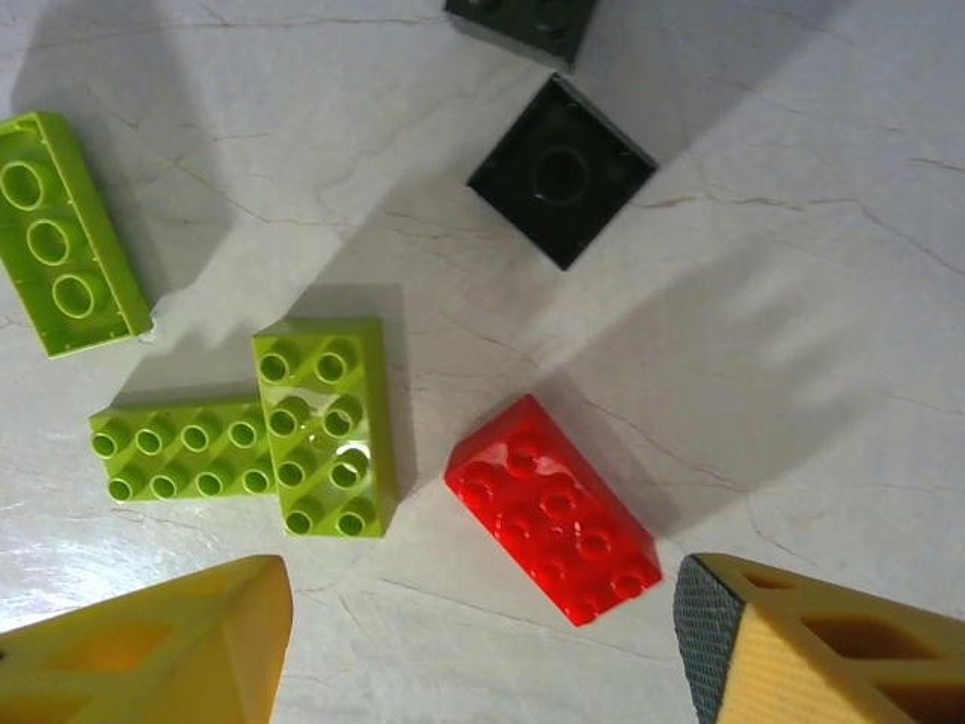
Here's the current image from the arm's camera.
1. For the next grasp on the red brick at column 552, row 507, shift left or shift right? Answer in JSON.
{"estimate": "right"}
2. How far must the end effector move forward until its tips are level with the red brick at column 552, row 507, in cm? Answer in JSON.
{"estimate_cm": 6.1}
